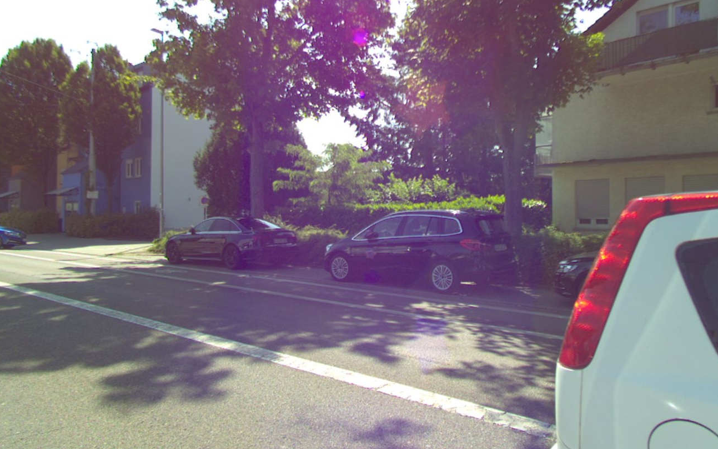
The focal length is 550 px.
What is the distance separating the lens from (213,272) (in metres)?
15.2

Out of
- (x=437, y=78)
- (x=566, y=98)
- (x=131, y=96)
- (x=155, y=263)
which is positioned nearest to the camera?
(x=566, y=98)

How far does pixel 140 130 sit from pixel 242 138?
13720mm

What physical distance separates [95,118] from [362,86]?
18.9 meters

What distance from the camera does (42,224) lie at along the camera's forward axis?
37311 mm

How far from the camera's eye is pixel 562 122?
66.5 ft

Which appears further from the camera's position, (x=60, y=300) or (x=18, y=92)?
(x=18, y=92)

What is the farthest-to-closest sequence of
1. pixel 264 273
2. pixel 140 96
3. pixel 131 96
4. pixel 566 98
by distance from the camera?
pixel 140 96 > pixel 131 96 > pixel 264 273 > pixel 566 98

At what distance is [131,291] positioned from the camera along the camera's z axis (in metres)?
10.4

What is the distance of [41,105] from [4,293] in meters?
32.4

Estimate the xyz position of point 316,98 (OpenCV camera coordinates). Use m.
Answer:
(-1.48, -4.29, 19.18)

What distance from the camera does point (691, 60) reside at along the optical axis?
1583cm

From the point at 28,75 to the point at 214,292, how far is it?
115ft

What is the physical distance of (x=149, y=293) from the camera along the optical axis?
33.5 ft

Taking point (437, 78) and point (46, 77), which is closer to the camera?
point (437, 78)

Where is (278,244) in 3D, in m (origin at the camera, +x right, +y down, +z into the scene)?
(-2.21, 0.54, 15.28)

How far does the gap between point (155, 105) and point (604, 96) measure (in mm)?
26660

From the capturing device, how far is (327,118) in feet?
69.4

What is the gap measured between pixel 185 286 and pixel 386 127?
29.2m

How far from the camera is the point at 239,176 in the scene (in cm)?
2511

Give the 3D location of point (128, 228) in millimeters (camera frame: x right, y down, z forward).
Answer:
(-13699, 179, 33106)

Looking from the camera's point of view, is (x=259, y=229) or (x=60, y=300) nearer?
(x=60, y=300)

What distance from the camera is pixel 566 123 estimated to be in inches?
794
